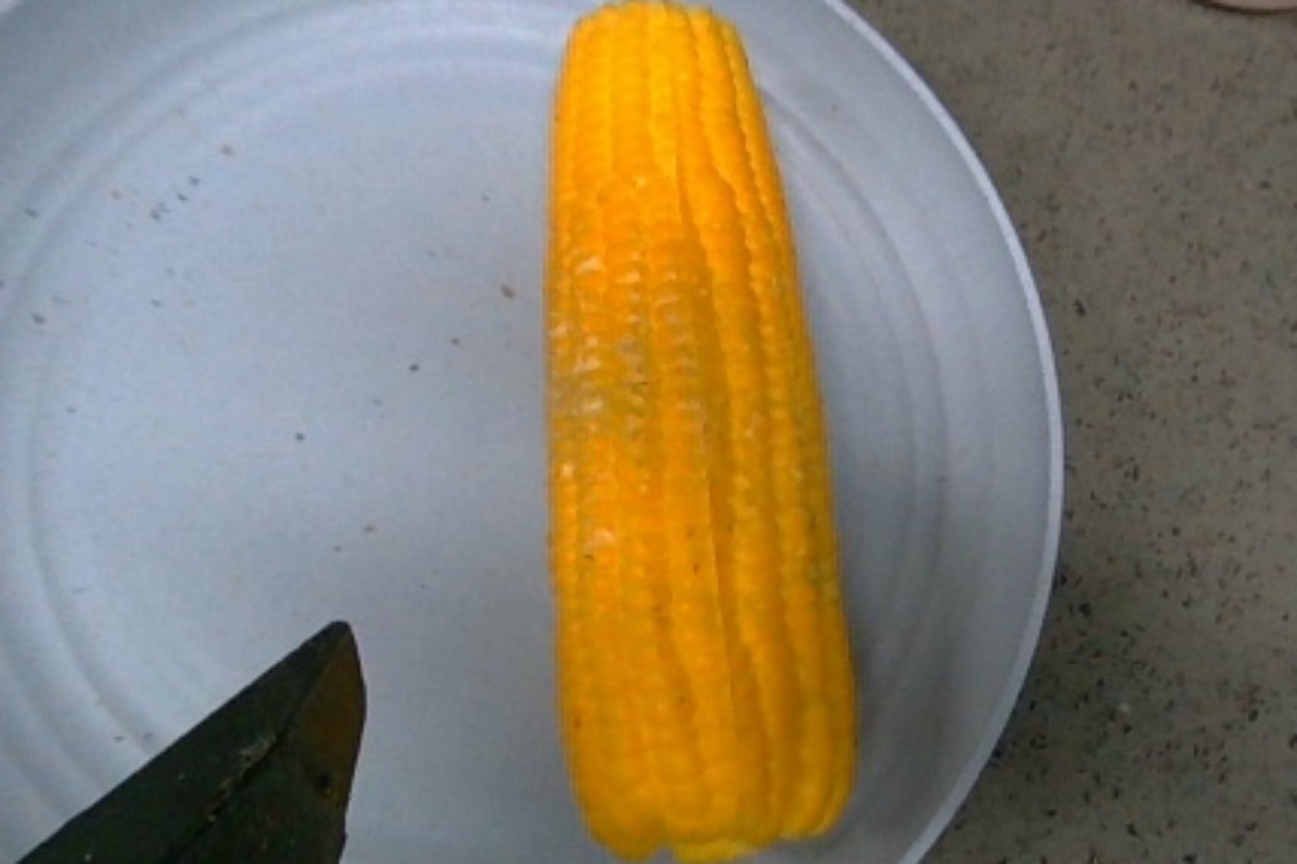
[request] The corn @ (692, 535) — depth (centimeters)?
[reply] 19.0 cm
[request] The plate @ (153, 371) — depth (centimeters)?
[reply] 22.6 cm
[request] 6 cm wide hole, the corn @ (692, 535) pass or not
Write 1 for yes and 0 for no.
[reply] 1
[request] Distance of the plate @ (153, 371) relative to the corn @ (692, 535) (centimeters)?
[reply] 11.2 cm
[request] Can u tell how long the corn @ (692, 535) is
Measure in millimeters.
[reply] 151 mm
